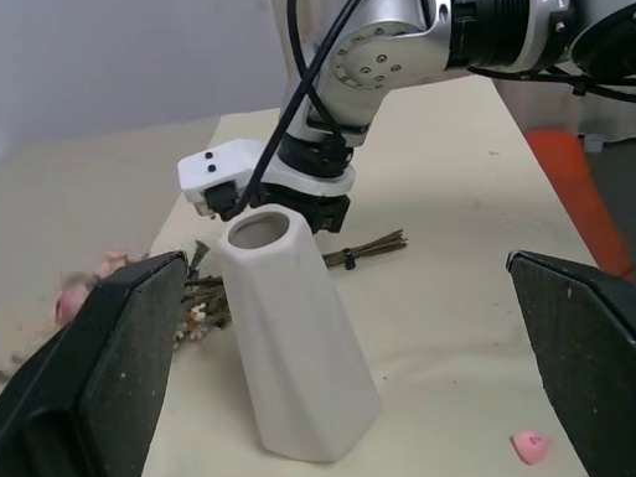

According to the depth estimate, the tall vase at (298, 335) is 254 millimetres from the camera.
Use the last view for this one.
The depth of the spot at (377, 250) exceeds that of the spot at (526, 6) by 159 millimetres.
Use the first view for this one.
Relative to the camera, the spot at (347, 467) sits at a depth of 280 millimetres.
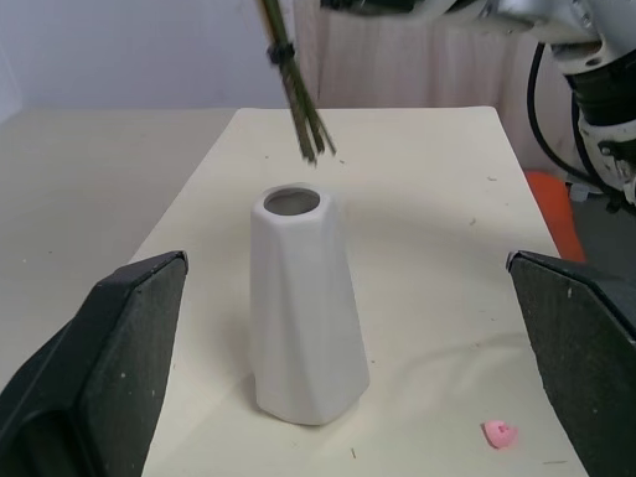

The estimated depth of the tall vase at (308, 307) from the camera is 269 millimetres.
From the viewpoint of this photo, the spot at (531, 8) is 250 millimetres away.
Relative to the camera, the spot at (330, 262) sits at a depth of 269 millimetres.
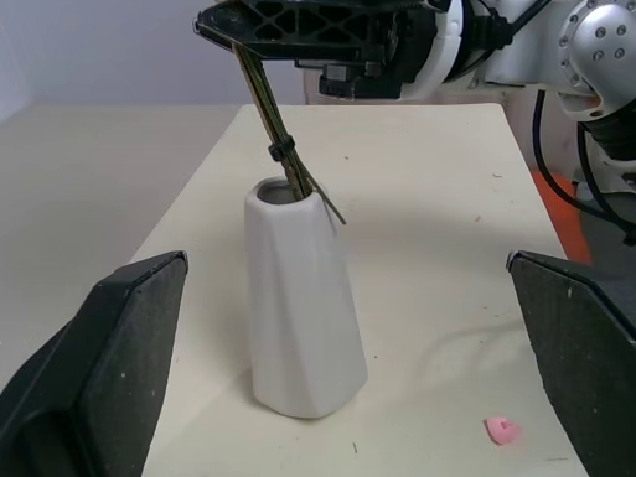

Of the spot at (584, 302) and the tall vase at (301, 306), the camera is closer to the spot at (584, 302).
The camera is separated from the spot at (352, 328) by 301 millimetres.
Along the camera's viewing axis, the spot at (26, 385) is 59 millimetres out.
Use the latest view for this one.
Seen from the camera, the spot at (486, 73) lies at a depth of 281 millimetres.
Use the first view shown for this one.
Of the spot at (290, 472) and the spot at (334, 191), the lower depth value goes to the spot at (290, 472).
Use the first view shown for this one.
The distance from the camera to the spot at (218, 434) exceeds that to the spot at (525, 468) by 50 millimetres.
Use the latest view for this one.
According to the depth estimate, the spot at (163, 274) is 87 millimetres from the camera.
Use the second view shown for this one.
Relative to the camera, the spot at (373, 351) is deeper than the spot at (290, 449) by 58 millimetres.
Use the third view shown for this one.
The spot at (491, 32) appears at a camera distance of 258 millimetres.
